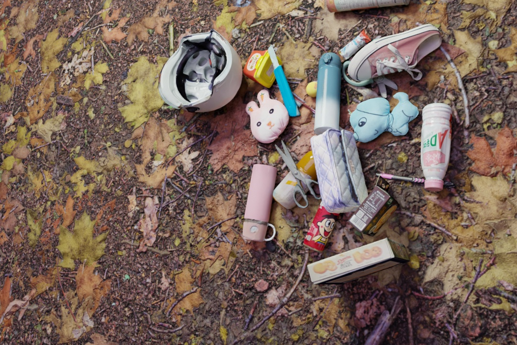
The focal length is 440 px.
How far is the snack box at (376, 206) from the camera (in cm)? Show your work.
Opposite edges: (389, 184), (357, 230)
Real span ~ 12.7 cm
Span in pixels = sqrt((389 - 357)**2 + (230 - 184)**2) = 56 px
Depth = focal length * real span / span in pixels = 440 * 12.7 / 56 = 99.8 cm
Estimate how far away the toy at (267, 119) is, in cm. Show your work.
Opposite edges: (249, 102), (281, 133)
Real span ~ 12.5 cm
Span in pixels = sqrt((281 - 249)**2 + (133 - 102)**2) = 45 px
Depth = focal length * real span / span in pixels = 440 * 12.5 / 45 = 122.2 cm
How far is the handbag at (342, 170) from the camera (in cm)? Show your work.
Opposite edges: (331, 128), (347, 212)
Real span ~ 20.1 cm
Span in pixels = sqrt((347 - 331)**2 + (212 - 128)**2) = 86 px
Depth = focal length * real span / span in pixels = 440 * 20.1 / 86 = 102.8 cm
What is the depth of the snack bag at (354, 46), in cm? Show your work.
Opposite edges: (340, 56), (367, 34)
Real span ~ 9.2 cm
Span in pixels = sqrt((367 - 340)**2 + (56 - 34)**2) = 35 px
Depth = focal length * real span / span in pixels = 440 * 9.2 / 35 = 115.7 cm
